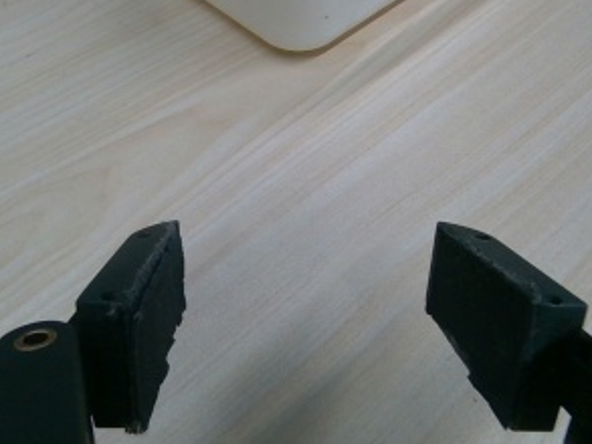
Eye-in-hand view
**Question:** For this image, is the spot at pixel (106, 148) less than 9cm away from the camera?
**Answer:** no

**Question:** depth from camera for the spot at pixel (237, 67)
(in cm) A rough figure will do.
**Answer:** 21cm

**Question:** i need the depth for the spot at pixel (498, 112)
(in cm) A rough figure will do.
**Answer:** 19cm

